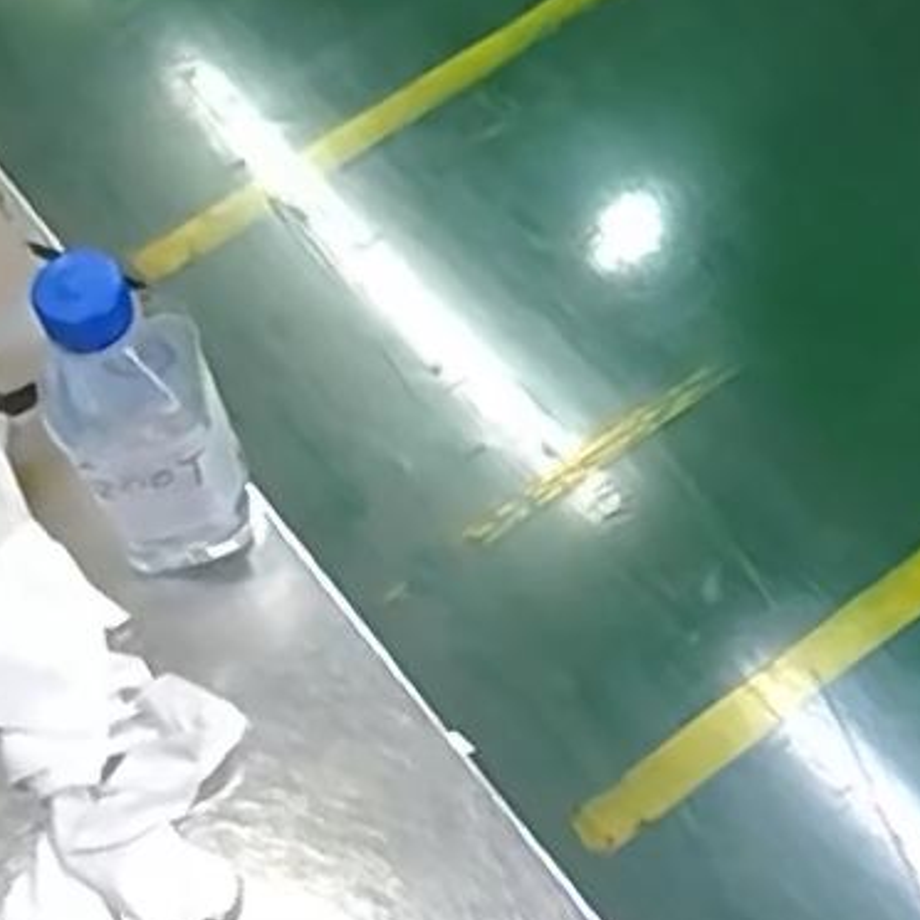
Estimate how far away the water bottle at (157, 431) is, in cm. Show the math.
Edges: (72, 250), (195, 572)
True size ≈ 13.3 cm
Apparent size = √((195 − 72)² + (572 − 250)²) = 345 px
Focal length ≈ 1490 px
Distance from the camera = focal length × true size ÷ apparent size = 1490 × 13.3 ÷ 345 = 57.4 cm
